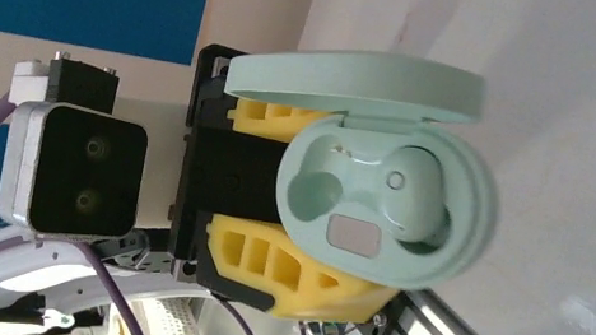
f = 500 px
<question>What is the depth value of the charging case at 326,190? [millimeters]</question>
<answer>135 millimeters.</answer>
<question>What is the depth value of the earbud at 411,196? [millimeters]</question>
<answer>109 millimeters.</answer>
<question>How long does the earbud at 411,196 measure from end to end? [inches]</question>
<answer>0.8 inches.</answer>
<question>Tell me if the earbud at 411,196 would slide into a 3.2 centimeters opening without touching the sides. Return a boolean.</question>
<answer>True</answer>
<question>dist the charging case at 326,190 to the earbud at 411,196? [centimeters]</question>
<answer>3.0 centimeters.</answer>
